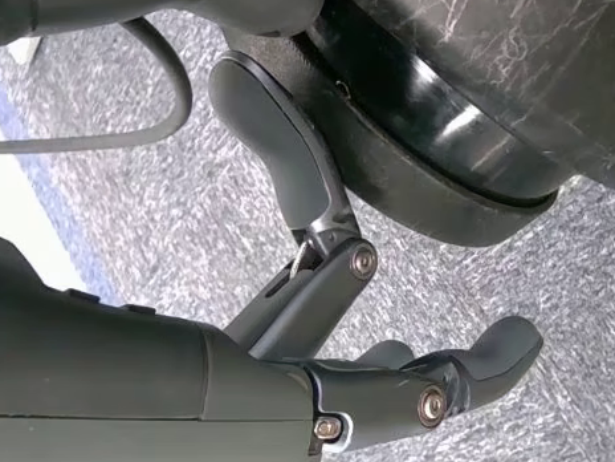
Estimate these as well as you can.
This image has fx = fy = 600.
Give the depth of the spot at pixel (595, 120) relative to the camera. 3.2 inches.
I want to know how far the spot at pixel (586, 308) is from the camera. 13.9 inches.
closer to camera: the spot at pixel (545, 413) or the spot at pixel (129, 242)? The spot at pixel (545, 413).
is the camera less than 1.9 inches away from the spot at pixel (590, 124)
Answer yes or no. No.
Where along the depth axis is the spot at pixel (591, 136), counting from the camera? 3.3 inches.
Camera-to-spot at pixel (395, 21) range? 3.0 inches.
